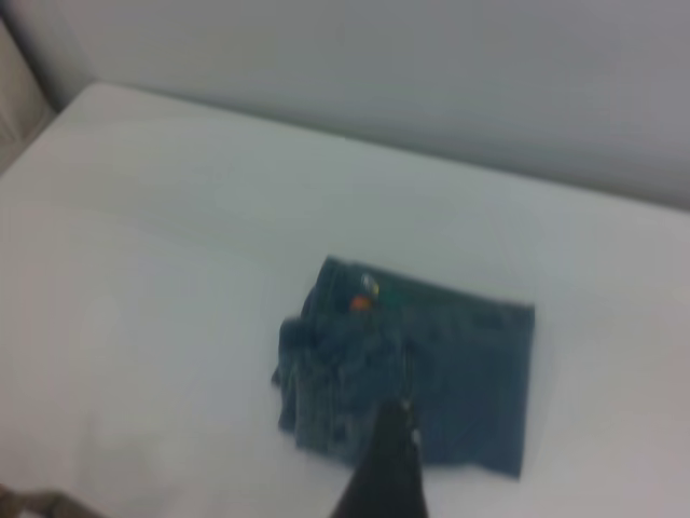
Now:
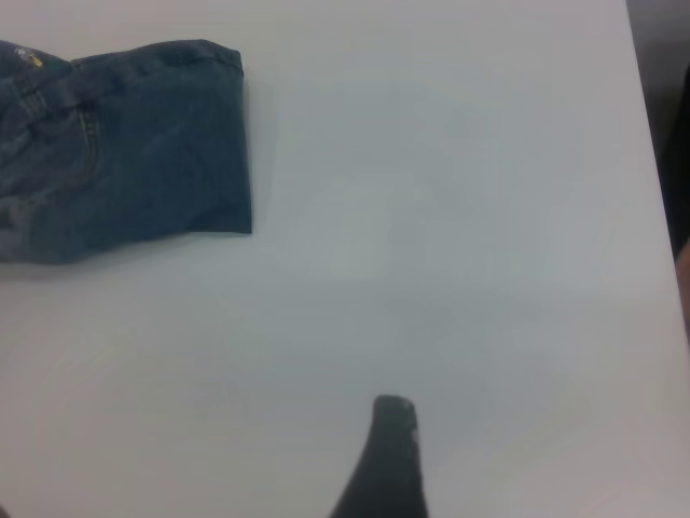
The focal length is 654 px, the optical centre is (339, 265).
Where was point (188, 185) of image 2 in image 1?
[475, 437]
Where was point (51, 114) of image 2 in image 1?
[383, 349]
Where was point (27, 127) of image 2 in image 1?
[365, 355]
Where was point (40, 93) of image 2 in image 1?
[378, 330]
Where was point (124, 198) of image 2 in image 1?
[425, 434]
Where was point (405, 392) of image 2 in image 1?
out of view
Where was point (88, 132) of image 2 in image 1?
[407, 368]
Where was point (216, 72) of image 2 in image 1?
[515, 334]
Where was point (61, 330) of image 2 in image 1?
out of view
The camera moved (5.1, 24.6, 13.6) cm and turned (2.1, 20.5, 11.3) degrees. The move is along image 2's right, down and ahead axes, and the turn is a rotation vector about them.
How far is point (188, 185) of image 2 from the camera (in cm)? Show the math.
In image 1: (475, 437)
Lens distortion: small
Corrected for the turn = (475, 437) rotated by (-2.1, -20.5, -11.3) degrees = (273, 453)
Shift in y = 453 - 185 = 268 px
Pixels from centre = 453 - 265 = 188 px
Depth = (focal length * move down - pixels from centre * move ahead) / shift = (654 * 24.6 - 188 * 13.6) / 268 = (16088.4 - 2556.8) / 268 = 13531.6 / 268 = 50.5 cm
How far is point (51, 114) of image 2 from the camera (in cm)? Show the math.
In image 1: (383, 349)
Lens distortion: small
Corrected for the turn = (383, 349) rotated by (-2.1, -20.5, -11.3) degrees = (164, 390)
Shift in y = 390 - 114 = 276 px
Pixels from centre = 390 - 265 = 125 px
Depth = (focal length * move down - pixels from centre * move ahead) / shift = (654 * 24.6 - 125 * 13.6) / 276 = (16088.4 - 1700) / 276 = 14388.4 / 276 = 52.1 cm
